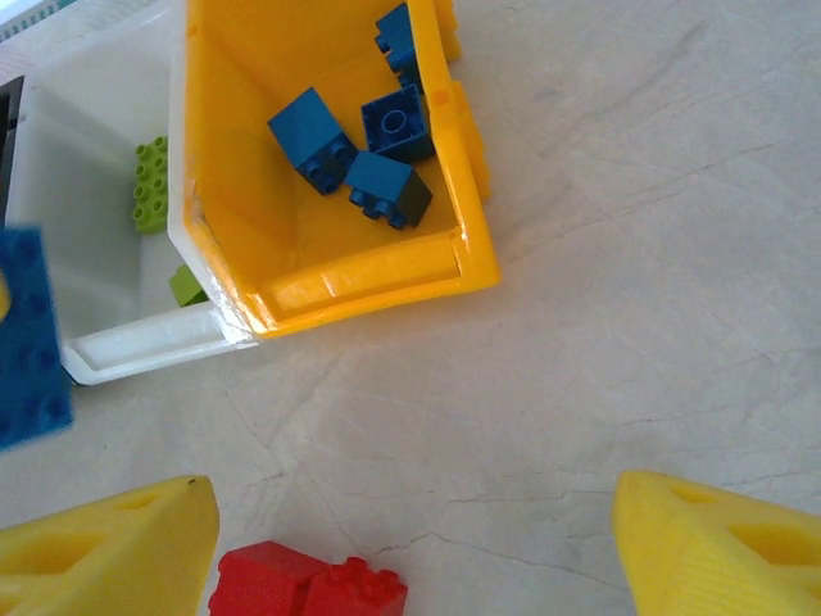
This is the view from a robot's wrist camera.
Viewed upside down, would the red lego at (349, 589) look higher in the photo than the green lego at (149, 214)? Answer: yes
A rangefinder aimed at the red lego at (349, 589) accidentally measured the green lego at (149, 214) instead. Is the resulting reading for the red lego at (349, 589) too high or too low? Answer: too high
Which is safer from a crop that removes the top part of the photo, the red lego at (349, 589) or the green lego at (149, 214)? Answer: the red lego
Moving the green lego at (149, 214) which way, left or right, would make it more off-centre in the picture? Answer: left
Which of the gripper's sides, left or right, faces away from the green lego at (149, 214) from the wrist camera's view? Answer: right
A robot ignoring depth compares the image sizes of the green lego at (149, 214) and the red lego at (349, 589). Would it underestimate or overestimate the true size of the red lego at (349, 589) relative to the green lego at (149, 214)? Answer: overestimate
